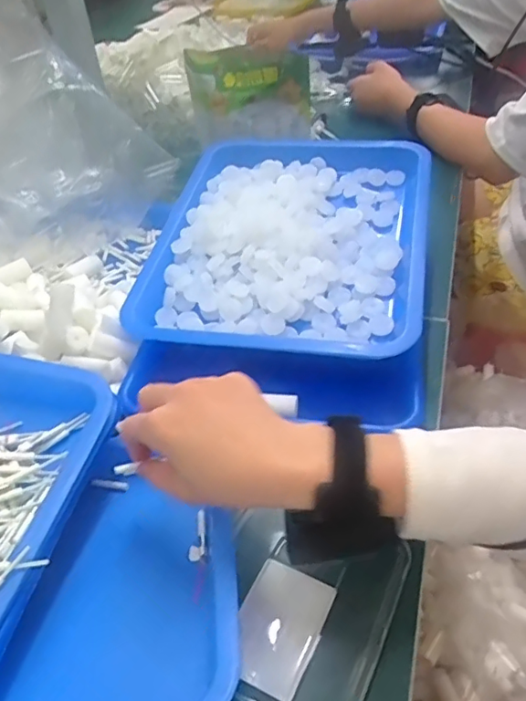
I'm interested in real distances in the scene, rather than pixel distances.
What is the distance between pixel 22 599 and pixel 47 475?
0.274 feet

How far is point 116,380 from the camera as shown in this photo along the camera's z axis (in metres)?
0.48

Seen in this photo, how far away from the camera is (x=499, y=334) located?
3.503 feet

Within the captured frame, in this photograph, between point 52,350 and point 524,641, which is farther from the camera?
point 524,641

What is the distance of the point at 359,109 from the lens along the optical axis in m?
0.99

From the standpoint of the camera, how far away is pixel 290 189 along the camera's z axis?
1.949 ft

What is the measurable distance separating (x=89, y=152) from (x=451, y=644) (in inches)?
28.14

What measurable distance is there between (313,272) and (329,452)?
246 millimetres

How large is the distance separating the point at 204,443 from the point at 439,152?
0.69 m

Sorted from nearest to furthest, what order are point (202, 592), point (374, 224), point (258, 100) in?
point (202, 592) → point (374, 224) → point (258, 100)

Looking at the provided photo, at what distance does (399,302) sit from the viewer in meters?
0.49

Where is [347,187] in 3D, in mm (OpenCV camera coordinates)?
(95, -183, 628)

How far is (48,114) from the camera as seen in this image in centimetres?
64.4

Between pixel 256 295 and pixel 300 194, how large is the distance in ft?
0.46

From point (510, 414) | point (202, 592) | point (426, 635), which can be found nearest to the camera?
point (202, 592)

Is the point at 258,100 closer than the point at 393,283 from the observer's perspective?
No

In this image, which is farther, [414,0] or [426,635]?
[414,0]

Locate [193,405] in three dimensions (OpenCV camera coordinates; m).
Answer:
(-0.040, 0.032, 0.322)

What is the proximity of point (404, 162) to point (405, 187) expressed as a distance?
3.0cm

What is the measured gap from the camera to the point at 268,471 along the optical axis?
0.30 m

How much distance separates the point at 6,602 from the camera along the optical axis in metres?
0.30

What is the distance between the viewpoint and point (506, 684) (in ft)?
2.12

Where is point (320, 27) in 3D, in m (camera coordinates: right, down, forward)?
(0.118, -0.666, 1.156)
